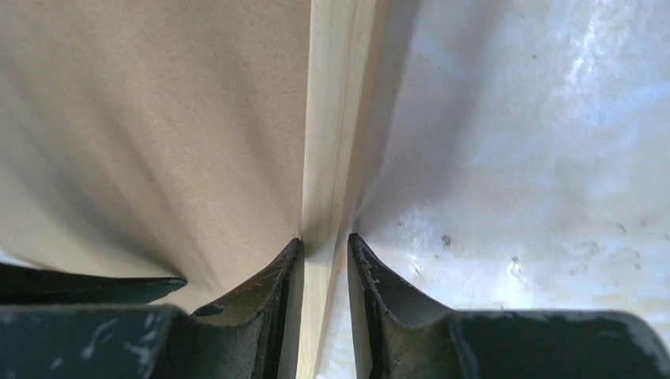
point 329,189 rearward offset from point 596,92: 0.05 m
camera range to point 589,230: 0.11 m
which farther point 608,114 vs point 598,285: Point 598,285
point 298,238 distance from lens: 0.16 m
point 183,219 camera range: 0.19 m
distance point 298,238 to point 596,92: 0.12 m
